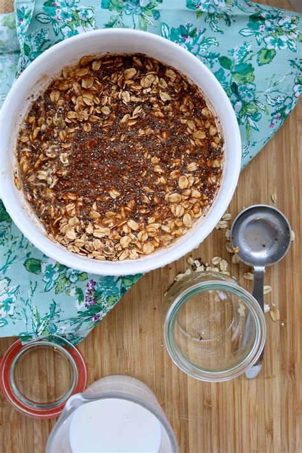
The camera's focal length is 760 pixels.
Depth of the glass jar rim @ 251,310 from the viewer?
Somewhere near 62.1 centimeters.
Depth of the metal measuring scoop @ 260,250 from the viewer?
Somewhere near 65.0 centimeters.
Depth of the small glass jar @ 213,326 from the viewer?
Somewhere near 64.6 centimeters.
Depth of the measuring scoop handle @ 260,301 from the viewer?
Somewhere near 64.6 centimeters.
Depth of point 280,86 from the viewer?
Somewhere near 61.6 centimeters.
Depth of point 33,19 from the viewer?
Somewhere near 59.1 centimeters.
